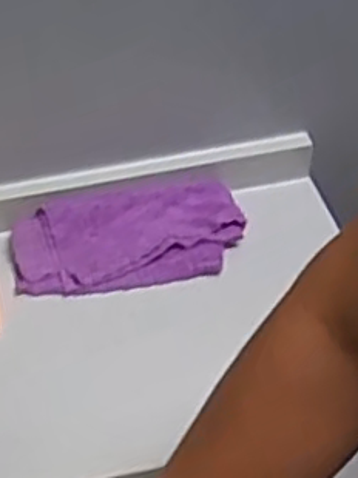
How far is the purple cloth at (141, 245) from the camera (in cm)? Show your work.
Edge pixels: (10, 255), (246, 218)
True size ≈ 19.6 cm
Size in the image = √((246 - 10)² + (255 - 218)²) = 239 px
Focal length ≈ 880 px
Depth = focal length · true size / size in the image = 880 · 19.6 / 239 = 72.2 cm
